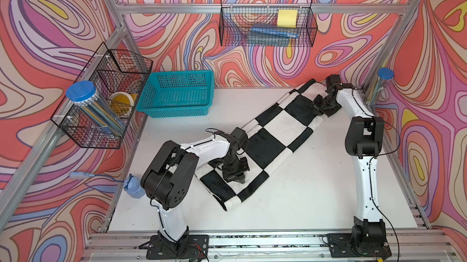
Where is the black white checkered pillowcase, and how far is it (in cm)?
(272, 135), 101.9 cm
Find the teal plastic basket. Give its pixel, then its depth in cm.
(194, 95), 119.4 cm
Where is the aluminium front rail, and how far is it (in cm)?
(435, 244), 76.6 cm
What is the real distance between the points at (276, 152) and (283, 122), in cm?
16.3
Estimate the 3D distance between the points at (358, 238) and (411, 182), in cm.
44.9
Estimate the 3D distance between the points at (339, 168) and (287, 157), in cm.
21.9
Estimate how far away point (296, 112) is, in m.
1.102
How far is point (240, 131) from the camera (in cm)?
80.1
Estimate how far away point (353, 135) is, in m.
0.690
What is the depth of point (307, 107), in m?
1.106
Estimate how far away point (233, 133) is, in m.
0.793
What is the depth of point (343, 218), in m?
0.820
